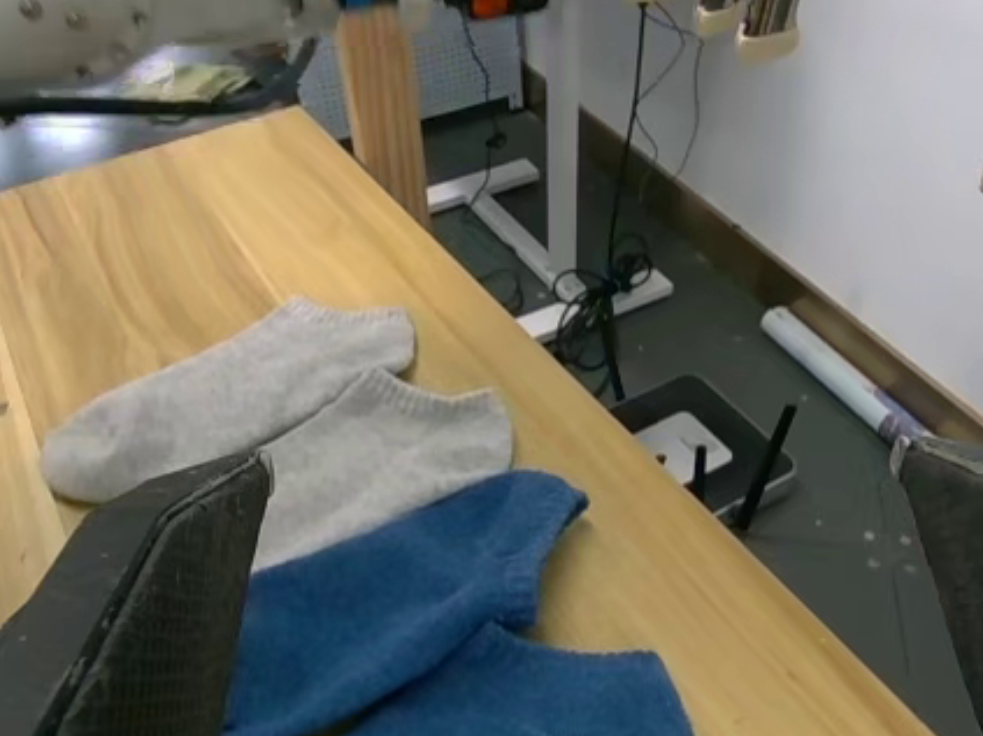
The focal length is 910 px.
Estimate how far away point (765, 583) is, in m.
0.363
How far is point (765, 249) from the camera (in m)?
1.419
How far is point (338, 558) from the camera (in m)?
0.364
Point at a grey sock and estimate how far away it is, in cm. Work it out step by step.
Position in the image: (221, 402)
Edge pixels: (52, 486), (400, 308)
Size in the image = √((400 − 52)² + (486 − 308)²) = 391 px
Real size ≈ 19.4 cm
Distance from the camera = focal length × real size ÷ size in the image = 910 × 19.4 ÷ 391 = 45.2 cm
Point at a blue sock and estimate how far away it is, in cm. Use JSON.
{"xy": [347, 623], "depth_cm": 34.2}
